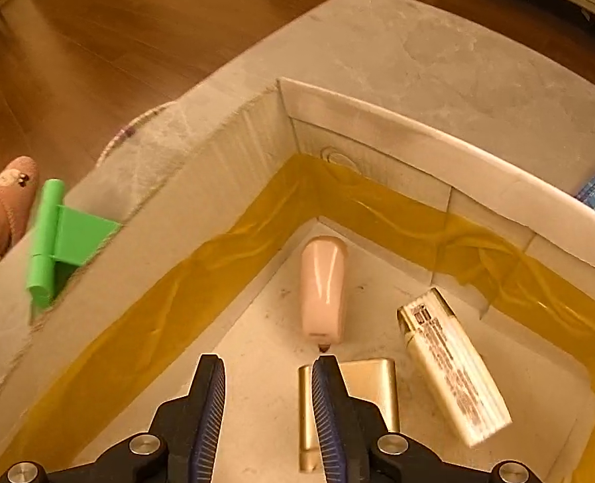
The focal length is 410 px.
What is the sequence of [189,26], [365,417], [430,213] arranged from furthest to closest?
[189,26] > [430,213] > [365,417]

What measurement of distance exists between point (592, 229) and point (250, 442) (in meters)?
0.201

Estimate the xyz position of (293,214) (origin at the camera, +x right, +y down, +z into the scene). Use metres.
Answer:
(-0.002, -0.016, 0.244)

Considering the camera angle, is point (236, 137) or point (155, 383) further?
point (155, 383)

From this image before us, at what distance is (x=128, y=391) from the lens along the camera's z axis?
0.646 feet

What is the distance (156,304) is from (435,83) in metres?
0.302

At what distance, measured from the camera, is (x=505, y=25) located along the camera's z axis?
1097mm

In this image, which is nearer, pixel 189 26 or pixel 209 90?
pixel 209 90

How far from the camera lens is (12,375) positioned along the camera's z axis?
0.415 feet

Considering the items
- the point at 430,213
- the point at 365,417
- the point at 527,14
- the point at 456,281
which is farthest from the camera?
the point at 527,14

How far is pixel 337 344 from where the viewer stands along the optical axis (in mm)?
223

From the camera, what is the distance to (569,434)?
177mm

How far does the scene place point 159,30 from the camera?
1.410m

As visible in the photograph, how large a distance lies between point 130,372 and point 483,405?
0.563 feet

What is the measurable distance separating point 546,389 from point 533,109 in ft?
0.781

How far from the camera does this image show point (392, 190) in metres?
0.190

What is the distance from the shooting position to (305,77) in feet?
1.198

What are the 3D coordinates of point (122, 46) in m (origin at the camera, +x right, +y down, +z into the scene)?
(-0.695, -0.809, 1.416)

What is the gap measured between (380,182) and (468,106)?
187mm

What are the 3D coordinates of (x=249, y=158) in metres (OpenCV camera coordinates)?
(-0.022, -0.040, 0.190)

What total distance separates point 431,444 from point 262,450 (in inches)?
3.73

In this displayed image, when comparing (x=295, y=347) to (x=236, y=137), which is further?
(x=295, y=347)

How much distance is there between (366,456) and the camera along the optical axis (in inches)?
2.94
